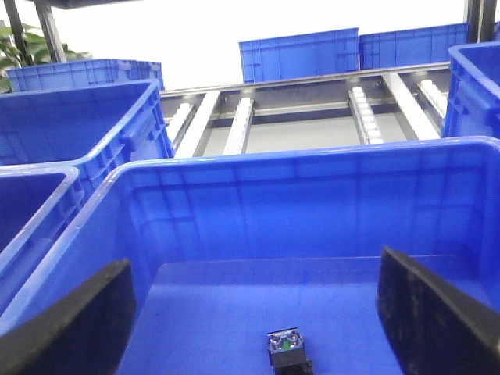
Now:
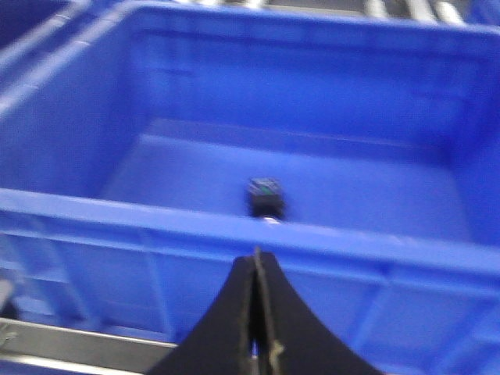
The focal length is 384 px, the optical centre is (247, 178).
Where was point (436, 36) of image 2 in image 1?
[425, 153]
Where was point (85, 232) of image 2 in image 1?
out of view
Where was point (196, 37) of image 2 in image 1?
[189, 187]
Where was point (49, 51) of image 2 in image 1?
[47, 238]
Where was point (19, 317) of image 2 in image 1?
out of view
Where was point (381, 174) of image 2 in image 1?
hidden
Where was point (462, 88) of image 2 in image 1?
[465, 195]
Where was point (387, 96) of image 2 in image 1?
[390, 212]
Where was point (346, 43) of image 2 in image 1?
[336, 172]
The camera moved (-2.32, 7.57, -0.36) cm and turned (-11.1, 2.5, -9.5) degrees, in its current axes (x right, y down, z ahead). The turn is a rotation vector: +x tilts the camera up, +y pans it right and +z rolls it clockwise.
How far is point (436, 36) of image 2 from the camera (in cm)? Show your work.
Same point in image 1: (425, 153)
Lens distortion: small
With the camera's turn undone = (425, 153) rotated by (11.1, -2.5, 9.5) degrees = (417, 107)
Shift in y = 107 - 36 = 71 px
Pixels from centre = 107 - 178 = -71 px
Depth = (focal length · move down - pixels from centre · move ahead) / shift = (384 · 7.57 - (-71) · (-0.36)) / 71 = (2906.88 - 25.56) / 71 = 2881.32 / 71 = 40.6 cm
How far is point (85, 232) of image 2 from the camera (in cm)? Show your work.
Same point in image 1: out of view, so can't triangulate
Estimated depth ≈ 22.4 cm
